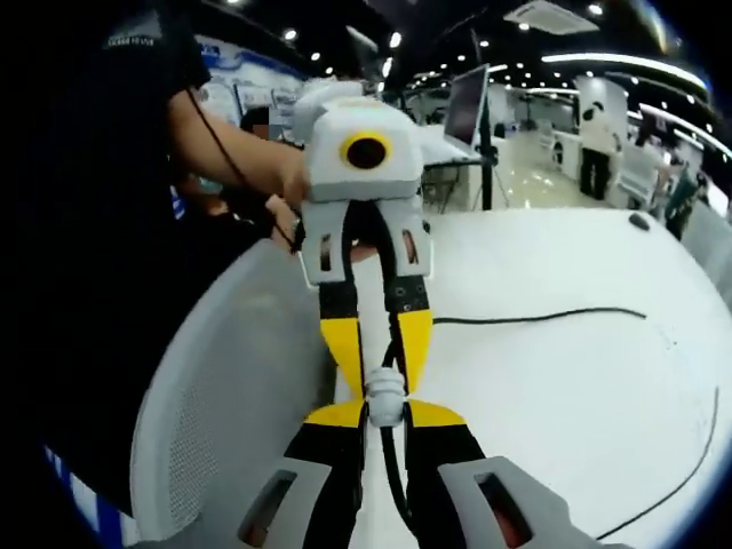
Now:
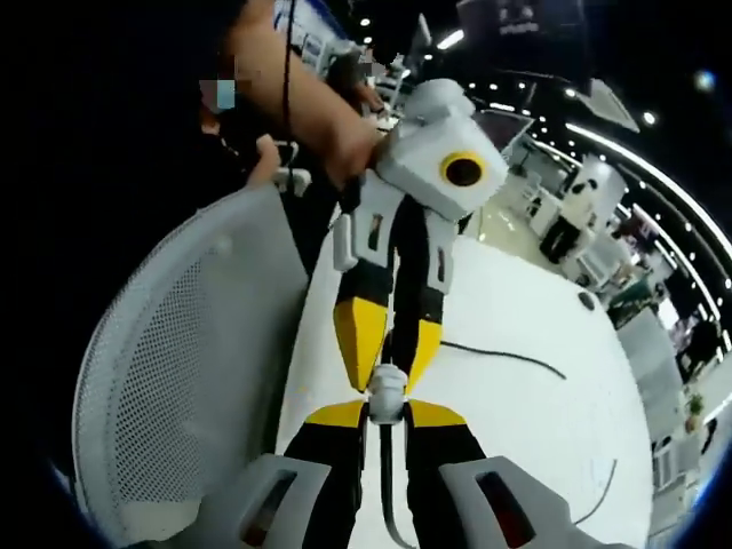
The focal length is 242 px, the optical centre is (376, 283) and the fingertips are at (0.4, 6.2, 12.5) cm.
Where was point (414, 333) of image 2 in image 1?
[398, 330]
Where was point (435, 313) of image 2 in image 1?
[415, 301]
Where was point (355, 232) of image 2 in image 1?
[306, 262]
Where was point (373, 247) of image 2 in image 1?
[327, 268]
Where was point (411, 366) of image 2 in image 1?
[405, 365]
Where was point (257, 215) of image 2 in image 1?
[264, 270]
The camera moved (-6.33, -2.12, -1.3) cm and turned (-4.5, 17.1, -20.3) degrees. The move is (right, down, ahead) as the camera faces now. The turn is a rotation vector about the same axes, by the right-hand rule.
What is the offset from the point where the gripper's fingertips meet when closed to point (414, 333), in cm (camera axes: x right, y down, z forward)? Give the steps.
In image 1: (398, 330)
Lens distortion: small
Corrected for the turn = (398, 330) rotated by (4.5, -17.1, 20.3) degrees = (312, 304)
Parallax in x = 312 - 414 = -102 px
Pixels from centre = 312 - 376 = -64 px
Depth = (focal length * move right - pixels from centre * move ahead) / parallax = (242 * (-6.33) - (-64) * (-1.3)) / (-102) = (-1531.86 - 83.2) / (-102) = -1615.06 / (-102) = 15.8 cm
Right of the camera = (x - centre x) * depth / focal length = (414 - 376) * 15.8 / 242 = 2.5 cm
Down from the camera = (y - centre y) * depth / focal length = (333 - 283) * 15.8 / 242 = 3.3 cm
From the fingertips = (right, down, depth) - fingertips = (2.5, 3.3, 15.8) - (0.4, 6.2, 12.5) = (2.1, -2.9, 3.3) cm
Between the fingers? no
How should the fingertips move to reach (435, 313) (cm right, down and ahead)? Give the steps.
In image 1: (415, 301)
Lens distortion: small
Corrected for the turn = (415, 301) rotated by (4.5, -17.1, 20.3) degrees = (338, 282)
Parallax in x = 338 - 435 = -97 px
Pixels from centre = 338 - 376 = -38 px
Depth = (focal length * move right - pixels from centre * move ahead) / parallax = (242 * (-6.33) - (-38) * (-1.3)) / (-97) = (-1531.86 - 49.4) / (-97) = -1581.26 / (-97) = 16.3 cm
Right of the camera = (x - centre x) * depth / focal length = (435 - 376) * 16.3 / 242 = 4.0 cm
Down from the camera = (y - centre y) * depth / focal length = (313 - 283) * 16.3 / 242 = 2.0 cm
From the fingertips = (right, down, depth) - fingertips = (4.0, 2.0, 16.3) - (0.4, 6.2, 12.5) = (3.6, -4.2, 3.8) cm
Between the fingers? no
